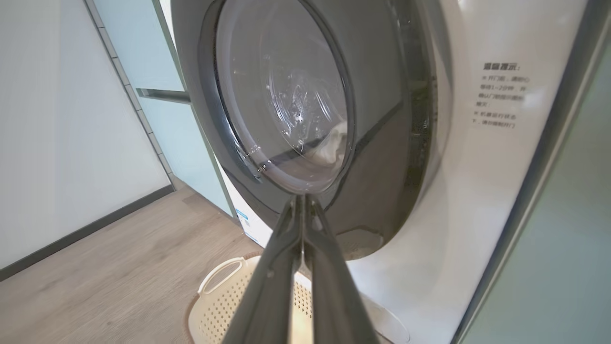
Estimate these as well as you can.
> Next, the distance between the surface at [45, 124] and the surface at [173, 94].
56.4 cm
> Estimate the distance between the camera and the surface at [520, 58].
14.4 cm
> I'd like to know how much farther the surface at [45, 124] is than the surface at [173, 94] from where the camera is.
14.2 cm
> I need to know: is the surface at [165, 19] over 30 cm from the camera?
yes
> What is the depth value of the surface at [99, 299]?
65.4 cm
